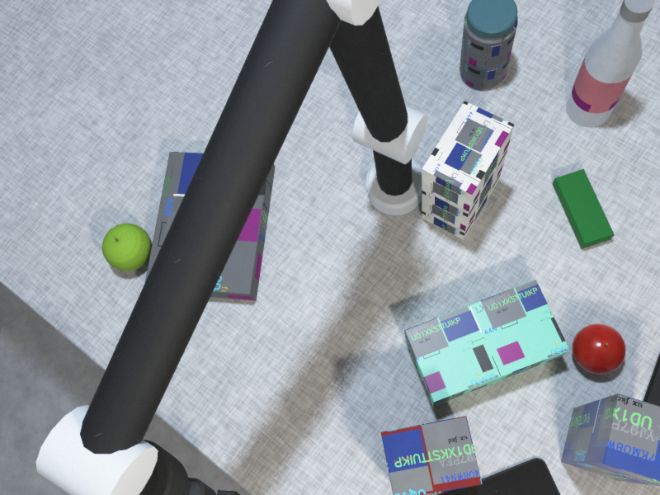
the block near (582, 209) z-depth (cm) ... 87.3
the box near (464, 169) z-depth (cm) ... 75.6
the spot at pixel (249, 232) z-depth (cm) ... 90.6
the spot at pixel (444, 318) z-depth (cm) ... 81.0
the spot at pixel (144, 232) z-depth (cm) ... 92.6
